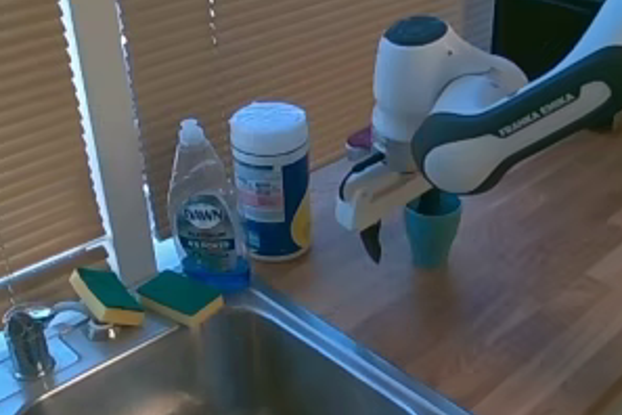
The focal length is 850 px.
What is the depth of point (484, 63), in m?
0.919
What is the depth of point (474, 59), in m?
0.916
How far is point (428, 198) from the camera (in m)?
1.130
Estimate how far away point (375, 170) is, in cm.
101.9
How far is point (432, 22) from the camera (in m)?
0.927
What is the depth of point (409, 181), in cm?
105.9
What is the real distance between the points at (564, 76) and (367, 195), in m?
0.313
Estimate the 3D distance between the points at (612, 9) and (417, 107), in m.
0.245
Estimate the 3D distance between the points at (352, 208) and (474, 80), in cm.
21.7
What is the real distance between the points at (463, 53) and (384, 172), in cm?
18.1
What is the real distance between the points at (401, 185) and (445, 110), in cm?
19.1
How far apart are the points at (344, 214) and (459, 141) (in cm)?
23.3
